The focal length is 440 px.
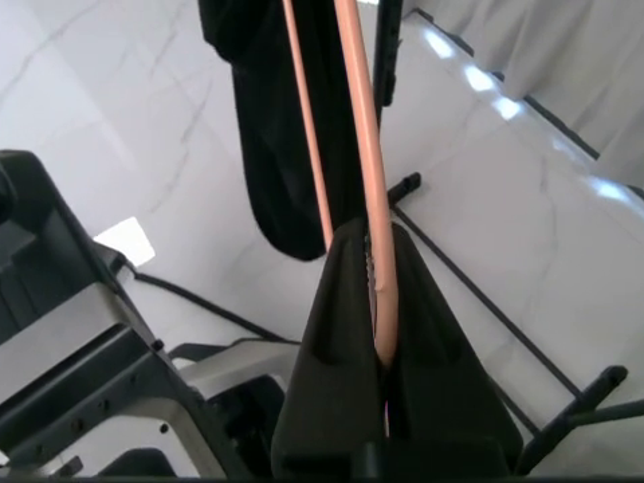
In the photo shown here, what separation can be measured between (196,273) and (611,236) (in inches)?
45.87

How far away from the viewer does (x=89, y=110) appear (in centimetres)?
147.5

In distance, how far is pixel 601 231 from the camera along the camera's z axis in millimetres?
1215

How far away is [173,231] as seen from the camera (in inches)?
49.65

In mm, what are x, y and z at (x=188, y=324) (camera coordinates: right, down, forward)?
(-345, 214, 1136)

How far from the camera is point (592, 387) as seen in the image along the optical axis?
3.342ft

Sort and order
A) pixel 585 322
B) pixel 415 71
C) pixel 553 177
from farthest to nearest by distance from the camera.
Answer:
1. pixel 415 71
2. pixel 553 177
3. pixel 585 322

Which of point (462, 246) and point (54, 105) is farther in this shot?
point (54, 105)

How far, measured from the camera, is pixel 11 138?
142.8 centimetres

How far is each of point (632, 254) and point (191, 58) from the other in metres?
1.565

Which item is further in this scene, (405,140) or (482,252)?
(405,140)

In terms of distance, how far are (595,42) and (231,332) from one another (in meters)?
1.263

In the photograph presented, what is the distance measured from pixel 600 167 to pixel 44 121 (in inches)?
69.11

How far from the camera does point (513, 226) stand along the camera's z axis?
48.84 inches

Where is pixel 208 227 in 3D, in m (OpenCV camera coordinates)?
(-0.326, -0.040, 1.267)

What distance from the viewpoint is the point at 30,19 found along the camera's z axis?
166.7cm

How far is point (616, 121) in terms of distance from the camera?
120.9 cm

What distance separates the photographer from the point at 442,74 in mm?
1515

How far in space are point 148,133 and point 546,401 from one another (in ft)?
4.553

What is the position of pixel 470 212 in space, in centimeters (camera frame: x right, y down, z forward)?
(43.4, -8.4, 126.7)

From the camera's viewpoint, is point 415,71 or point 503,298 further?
point 415,71

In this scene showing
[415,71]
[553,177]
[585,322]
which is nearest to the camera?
[585,322]

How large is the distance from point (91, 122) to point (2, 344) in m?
1.258
